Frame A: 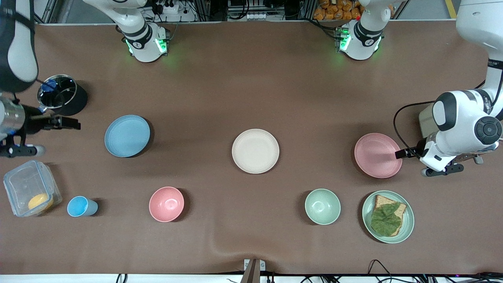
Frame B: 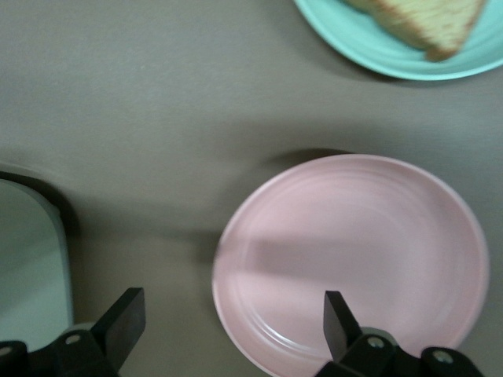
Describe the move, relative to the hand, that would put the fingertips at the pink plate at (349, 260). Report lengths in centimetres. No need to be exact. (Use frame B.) Right 9 centimeters; up 0 centimeters; forward 8 centimeters
